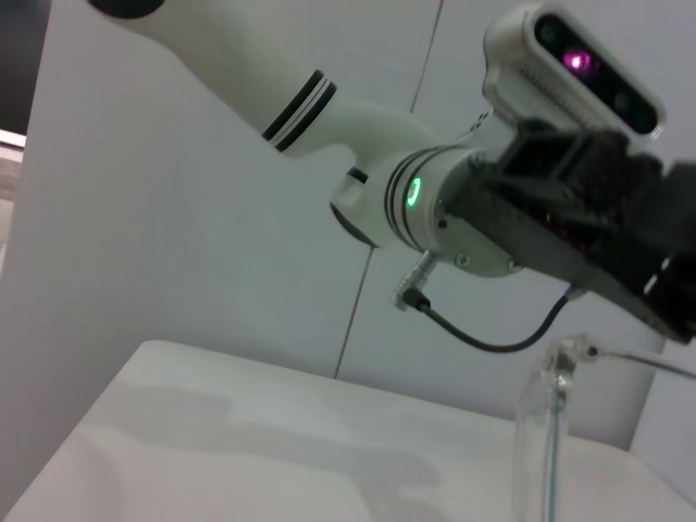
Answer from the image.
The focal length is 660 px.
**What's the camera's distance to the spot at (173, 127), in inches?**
26.9 in

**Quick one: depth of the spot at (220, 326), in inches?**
29.1 in

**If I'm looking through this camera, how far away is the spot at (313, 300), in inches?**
29.2 in

